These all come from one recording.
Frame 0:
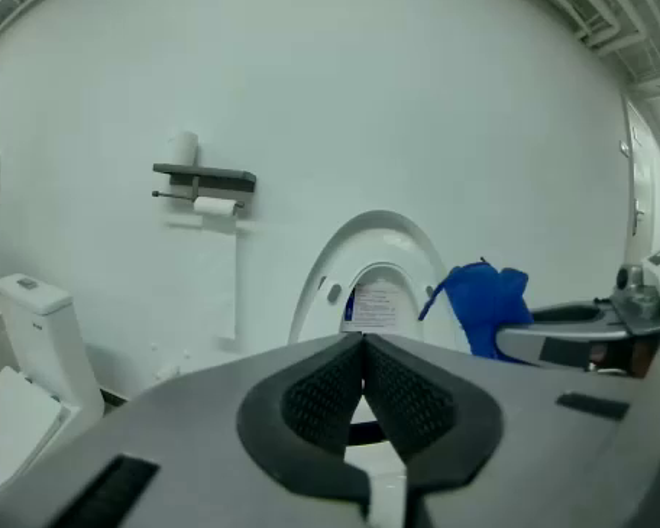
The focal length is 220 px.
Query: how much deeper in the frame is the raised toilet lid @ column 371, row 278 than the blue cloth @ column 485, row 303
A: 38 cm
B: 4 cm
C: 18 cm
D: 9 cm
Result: A
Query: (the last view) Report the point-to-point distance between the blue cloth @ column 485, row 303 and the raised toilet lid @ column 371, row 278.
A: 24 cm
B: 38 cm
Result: B
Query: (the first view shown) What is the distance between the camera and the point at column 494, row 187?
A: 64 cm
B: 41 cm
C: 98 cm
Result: A
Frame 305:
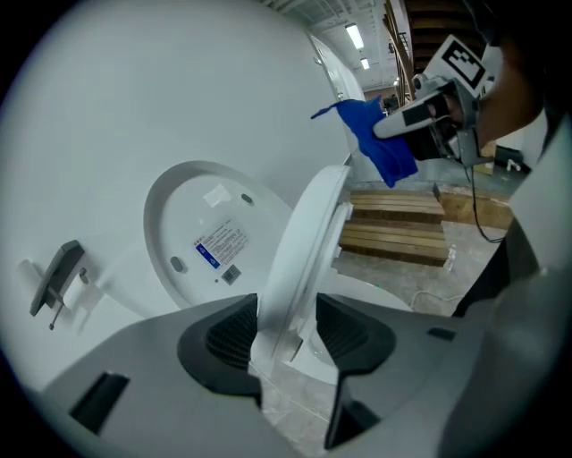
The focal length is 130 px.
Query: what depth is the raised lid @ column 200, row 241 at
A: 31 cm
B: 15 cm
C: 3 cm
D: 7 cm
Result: A
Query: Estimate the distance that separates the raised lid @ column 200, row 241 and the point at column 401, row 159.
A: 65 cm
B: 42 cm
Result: B
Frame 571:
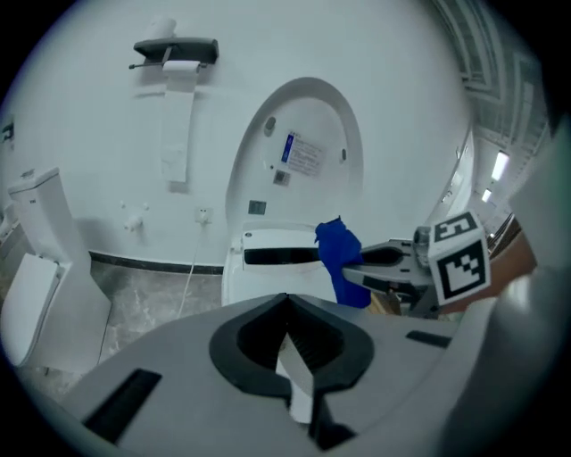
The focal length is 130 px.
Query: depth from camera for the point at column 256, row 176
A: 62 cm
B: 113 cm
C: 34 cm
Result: C
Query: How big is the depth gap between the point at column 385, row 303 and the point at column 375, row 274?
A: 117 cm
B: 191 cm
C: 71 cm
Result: C
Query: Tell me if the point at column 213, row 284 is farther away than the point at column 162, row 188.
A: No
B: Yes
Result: B
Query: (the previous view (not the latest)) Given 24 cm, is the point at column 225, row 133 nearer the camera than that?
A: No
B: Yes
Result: A
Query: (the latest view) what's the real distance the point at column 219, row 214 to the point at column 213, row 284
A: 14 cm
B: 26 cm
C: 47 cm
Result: C
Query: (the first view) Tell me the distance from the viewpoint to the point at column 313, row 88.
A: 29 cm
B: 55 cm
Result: B
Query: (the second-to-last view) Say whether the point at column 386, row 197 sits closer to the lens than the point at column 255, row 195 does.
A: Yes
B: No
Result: B
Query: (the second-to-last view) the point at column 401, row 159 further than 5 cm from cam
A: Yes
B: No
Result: A
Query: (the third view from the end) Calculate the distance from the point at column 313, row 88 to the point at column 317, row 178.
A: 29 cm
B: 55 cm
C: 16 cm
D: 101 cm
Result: A
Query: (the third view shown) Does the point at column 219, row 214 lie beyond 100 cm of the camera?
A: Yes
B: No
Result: B
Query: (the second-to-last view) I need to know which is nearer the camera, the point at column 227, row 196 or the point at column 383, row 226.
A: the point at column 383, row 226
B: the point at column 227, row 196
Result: B
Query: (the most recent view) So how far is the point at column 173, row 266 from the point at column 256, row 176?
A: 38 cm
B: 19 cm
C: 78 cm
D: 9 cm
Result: C
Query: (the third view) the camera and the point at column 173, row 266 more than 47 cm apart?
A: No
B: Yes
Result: B
